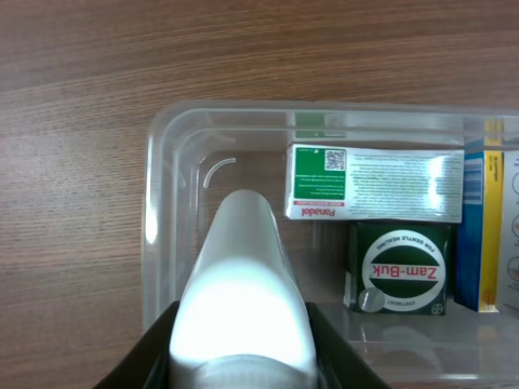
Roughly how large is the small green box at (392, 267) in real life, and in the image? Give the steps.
Real size: about 6.4 cm
Edges: (349, 266), (446, 270)
Size in the image = sqrt((446 - 349)^2 + (270 - 266)^2) = 97 px
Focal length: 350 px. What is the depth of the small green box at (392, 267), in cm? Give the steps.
Depth = focal length * real size / size in the image = 350 * 6.4 / 97 = 23.1 cm
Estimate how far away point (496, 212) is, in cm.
23.2
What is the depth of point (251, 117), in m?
0.179
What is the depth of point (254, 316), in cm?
7.1
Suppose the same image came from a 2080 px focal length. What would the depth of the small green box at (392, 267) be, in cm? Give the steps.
Depth = focal length * real size / size in the image = 2080 * 6.4 / 97 = 137.2 cm
